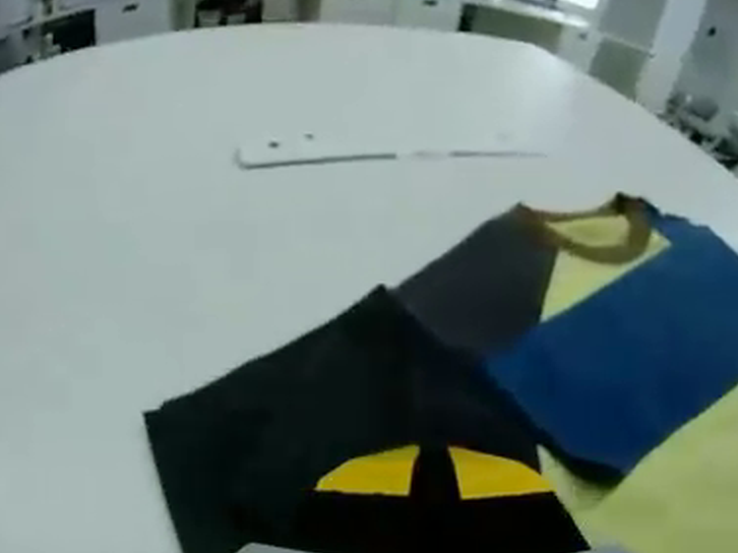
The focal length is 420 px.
1. Find the distance between the dark sleeve near x=317, y=404 and point x=274, y=136. Use mm. Leave out the unit.
253
2. Tell me if the dark sleeve near x=317, y=404 is beyond 100 millimetres from the camera. (Y/N)
Y
3. camera to point x=274, y=136 distance pls
Use mm. Leave out the unit.
341
4. Is point x=650, y=461 or point x=677, y=8 the nearer one?
point x=650, y=461
5. Is point x=502, y=26 further back in the scene than point x=664, y=428? (Y/N)
Y
